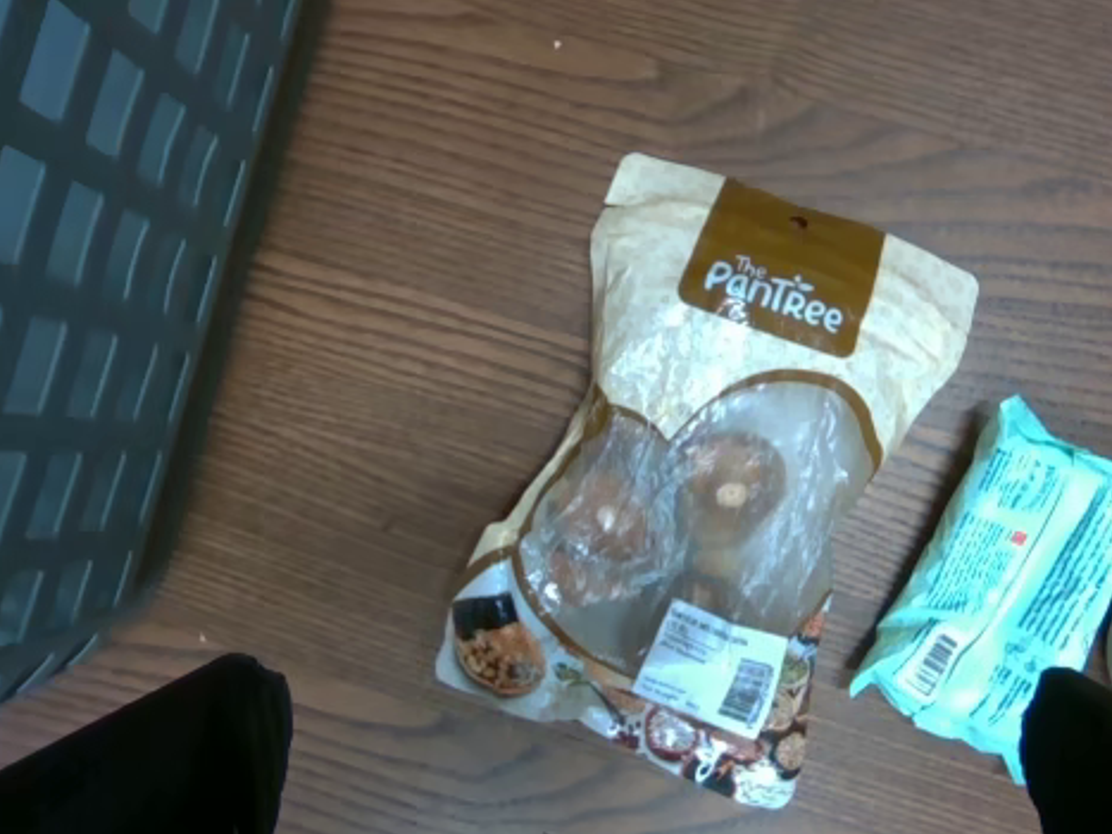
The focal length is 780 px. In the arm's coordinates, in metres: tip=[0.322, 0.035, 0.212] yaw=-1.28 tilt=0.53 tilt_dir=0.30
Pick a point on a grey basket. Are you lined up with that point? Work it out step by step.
Grey basket: pixel (77, 106)
Going straight down, the gripper lands at: (646, 561)
Offset right in the image ≈ -0.141 m
Offset up in the image ≈ 0.118 m
Image right, in the arm's axes = (cos(yaw), sin(yaw)) = (cos(-1.28), sin(-1.28)) = (0.287, -0.958)
Image up, in the arm's axes = (-sin(yaw), cos(yaw)) = (0.958, 0.287)
Move = offset right × image right + offset up × image up = -0.141 × (0.287, -0.958) + 0.118 × (0.958, 0.287) = (0.073, 0.169) m
Goal = tip + move = (0.322, 0.035) + (0.073, 0.169) = (0.395, 0.204) m
Distance to move = √(0.073² + 0.169²) = 0.184 m
Lined up (within 0.02 m)? 0.184 ≥ 0.02, so no
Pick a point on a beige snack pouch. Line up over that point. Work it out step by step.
Beige snack pouch: pixel (779, 320)
Going straight down, the gripper lands at: (646, 561)
Offset right in the image ≈ 0.048 m
Offset up in the image ≈ 0.089 m
Image right, in the arm's axes = (cos(yaw), sin(yaw)) = (cos(-1.28), sin(-1.28)) = (0.287, -0.958)
Image up, in the arm's axes = (-sin(yaw), cos(yaw)) = (0.958, 0.287)
Move = offset right × image right + offset up × image up = 0.048 × (0.287, -0.958) + 0.089 × (0.958, 0.287) = (0.099, -0.020) m
Goal = tip + move = (0.322, 0.035) + (0.099, -0.020) = (0.421, 0.015) m
Distance to move = √(0.099² + (-0.020)²) = 0.101 m
Lined up before moving (within 0.02 m)? 0.101 ≥ 0.02, so no
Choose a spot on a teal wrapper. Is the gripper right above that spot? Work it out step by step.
Teal wrapper: pixel (1056, 520)
Going straight down, the gripper lands at: (646, 561)
Offset right in the image ≈ 0.150 m
Offset up in the image ≈ 0.017 m
Image right, in the arm's axes = (cos(yaw), sin(yaw)) = (cos(-1.28), sin(-1.28)) = (0.287, -0.958)
Image up, in the arm's axes = (-sin(yaw), cos(yaw)) = (0.958, 0.287)
Move = offset right × image right + offset up × image up = 0.150 × (0.287, -0.958) + 0.017 × (0.958, 0.287) = (0.059, -0.139) m
Goal = tip + move = (0.322, 0.035) + (0.059, -0.139) = (0.381, -0.104) m
Distance to move = √(0.059² + (-0.139)²) = 0.151 m
Lined up (within 0.02 m)? 0.151 ≥ 0.02, so no
